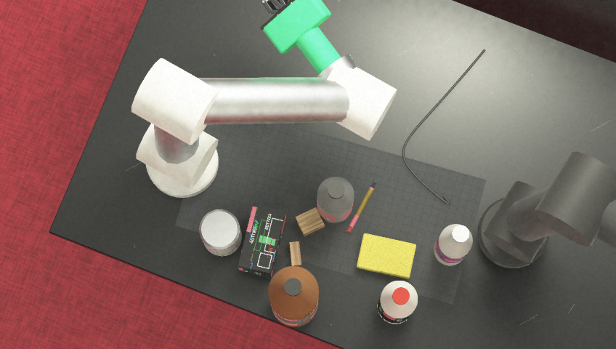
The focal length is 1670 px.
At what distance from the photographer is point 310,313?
2974 mm

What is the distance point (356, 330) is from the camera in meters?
3.124

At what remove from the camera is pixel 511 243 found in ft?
9.643

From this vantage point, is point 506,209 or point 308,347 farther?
point 308,347

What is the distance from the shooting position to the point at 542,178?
317.2 centimetres

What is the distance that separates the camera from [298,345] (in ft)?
12.937

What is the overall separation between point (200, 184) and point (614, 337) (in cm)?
82.7

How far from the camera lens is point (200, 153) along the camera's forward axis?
2.987 meters

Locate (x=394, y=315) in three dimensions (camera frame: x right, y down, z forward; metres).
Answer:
(0.154, 0.251, 2.981)

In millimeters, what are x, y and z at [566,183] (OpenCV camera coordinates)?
(393, 14, 2544)

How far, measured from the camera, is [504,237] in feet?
9.654

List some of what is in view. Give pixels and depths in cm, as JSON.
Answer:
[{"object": "sponge", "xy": [386, 256], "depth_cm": 312.1}, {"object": "box", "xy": [262, 240], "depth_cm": 307.6}]

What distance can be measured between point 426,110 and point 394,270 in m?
0.318

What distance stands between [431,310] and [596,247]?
0.333m

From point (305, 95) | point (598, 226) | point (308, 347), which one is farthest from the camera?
point (308, 347)

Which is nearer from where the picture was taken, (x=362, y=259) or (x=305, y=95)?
(x=305, y=95)

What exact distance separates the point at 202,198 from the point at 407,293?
0.472 meters

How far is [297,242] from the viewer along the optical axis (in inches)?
123.13
